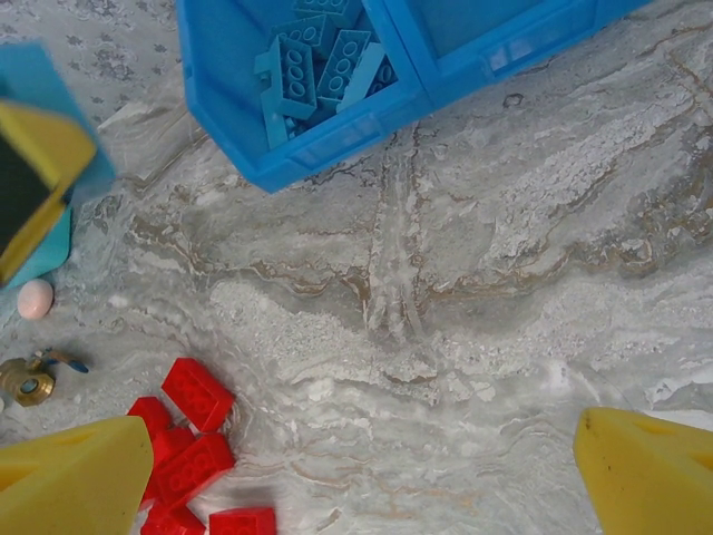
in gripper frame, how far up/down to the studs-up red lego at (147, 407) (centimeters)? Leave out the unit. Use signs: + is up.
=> -20.8
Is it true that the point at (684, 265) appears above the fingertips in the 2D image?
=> yes
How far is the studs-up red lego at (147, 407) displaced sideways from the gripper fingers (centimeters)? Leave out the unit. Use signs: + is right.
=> -19.0
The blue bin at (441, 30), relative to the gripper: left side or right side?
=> right
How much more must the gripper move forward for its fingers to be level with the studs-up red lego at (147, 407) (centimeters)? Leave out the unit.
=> 23.1
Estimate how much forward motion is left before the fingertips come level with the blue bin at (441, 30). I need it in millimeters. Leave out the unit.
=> 330
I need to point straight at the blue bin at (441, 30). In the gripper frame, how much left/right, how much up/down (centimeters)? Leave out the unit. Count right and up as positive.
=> 6.8, 9.7
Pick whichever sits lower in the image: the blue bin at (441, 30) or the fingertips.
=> the fingertips
